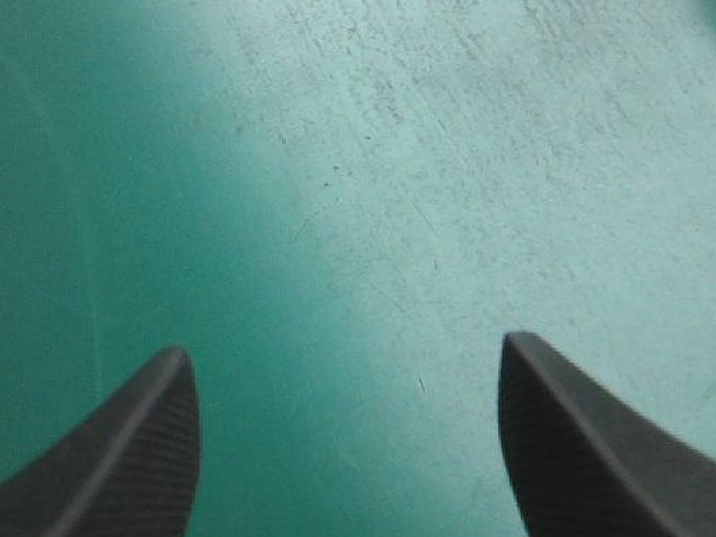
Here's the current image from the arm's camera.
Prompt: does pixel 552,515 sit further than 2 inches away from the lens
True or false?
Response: true

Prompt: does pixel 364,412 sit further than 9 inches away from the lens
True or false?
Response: true

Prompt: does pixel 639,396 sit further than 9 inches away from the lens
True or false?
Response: true

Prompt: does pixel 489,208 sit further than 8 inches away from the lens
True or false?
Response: true

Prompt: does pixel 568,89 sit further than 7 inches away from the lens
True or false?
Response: true

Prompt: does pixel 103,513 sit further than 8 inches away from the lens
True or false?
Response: false

